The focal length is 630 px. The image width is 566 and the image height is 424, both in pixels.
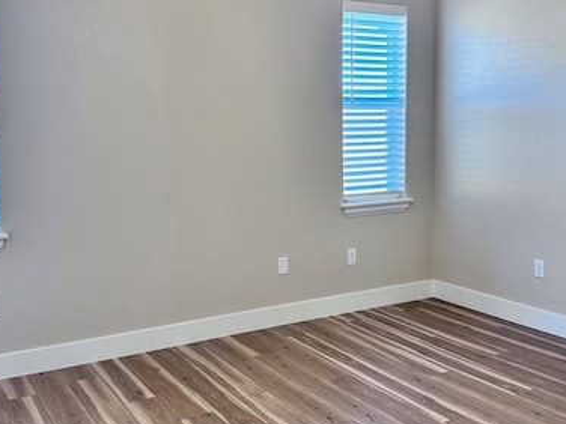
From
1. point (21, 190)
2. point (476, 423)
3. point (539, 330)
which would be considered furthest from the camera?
point (539, 330)

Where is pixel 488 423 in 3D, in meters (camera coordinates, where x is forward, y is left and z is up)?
(2.96, -0.95, -0.98)

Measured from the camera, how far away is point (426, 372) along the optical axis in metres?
3.58

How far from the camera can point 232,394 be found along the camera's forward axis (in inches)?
130

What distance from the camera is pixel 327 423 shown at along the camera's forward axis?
2.99m

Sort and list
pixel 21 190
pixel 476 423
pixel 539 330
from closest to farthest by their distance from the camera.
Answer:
pixel 476 423
pixel 21 190
pixel 539 330

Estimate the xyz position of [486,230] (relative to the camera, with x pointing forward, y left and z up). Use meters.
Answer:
(4.58, -1.48, -0.13)

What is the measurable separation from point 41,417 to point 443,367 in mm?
2151

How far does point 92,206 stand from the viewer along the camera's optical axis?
12.1ft

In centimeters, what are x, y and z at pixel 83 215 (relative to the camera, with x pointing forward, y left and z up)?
(367, 115, -2)

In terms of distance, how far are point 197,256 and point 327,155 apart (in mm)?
1172

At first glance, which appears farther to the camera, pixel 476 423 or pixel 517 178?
pixel 517 178

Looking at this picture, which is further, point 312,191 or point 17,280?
point 312,191

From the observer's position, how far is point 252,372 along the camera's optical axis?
360 cm

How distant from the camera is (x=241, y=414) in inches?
122

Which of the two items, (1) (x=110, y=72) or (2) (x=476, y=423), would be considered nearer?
(2) (x=476, y=423)

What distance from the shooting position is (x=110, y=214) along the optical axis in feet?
12.3

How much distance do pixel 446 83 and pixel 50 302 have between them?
126 inches

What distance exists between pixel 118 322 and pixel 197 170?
41.1 inches

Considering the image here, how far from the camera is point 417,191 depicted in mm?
4946

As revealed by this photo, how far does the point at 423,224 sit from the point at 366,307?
2.68 ft

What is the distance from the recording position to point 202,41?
392 cm

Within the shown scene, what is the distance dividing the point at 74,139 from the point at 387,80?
2320 millimetres
